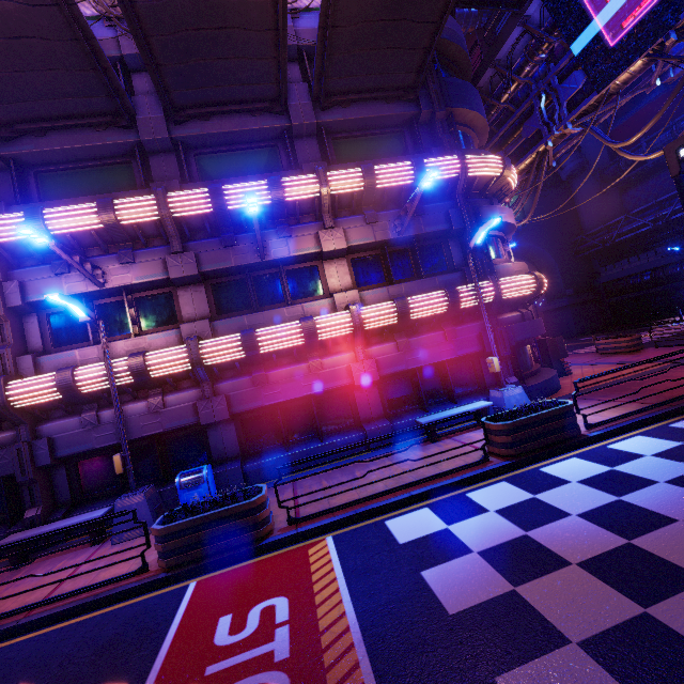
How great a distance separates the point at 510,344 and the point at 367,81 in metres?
10.7

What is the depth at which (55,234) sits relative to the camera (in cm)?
1000

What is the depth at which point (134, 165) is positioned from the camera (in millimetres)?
11617

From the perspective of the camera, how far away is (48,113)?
10398mm

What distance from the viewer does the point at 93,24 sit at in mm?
10875

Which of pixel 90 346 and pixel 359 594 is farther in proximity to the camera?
pixel 90 346

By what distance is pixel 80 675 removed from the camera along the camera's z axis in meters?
4.64

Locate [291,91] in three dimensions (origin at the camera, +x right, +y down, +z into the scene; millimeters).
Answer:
(-1801, -8891, 12133)

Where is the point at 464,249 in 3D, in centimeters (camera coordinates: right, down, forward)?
(467, -353, 1305)

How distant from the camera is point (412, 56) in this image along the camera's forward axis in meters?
11.6

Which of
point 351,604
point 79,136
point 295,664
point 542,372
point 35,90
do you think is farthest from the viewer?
point 542,372

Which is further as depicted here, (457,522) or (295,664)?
(457,522)

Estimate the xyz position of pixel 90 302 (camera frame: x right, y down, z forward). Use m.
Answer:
(-8.02, -1.24, 10.90)

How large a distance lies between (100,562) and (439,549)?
24.7 ft

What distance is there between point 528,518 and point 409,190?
10.8 meters

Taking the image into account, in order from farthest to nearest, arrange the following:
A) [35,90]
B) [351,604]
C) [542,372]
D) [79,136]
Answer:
[542,372] > [79,136] > [35,90] > [351,604]

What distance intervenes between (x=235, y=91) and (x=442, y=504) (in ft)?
44.3

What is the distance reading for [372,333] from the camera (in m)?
11.8

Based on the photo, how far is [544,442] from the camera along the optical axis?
26.5ft

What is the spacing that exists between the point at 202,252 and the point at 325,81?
6.94 meters

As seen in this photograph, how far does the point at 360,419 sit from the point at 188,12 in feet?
40.7

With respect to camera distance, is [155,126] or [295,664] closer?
[295,664]

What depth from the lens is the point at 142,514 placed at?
29.0 feet
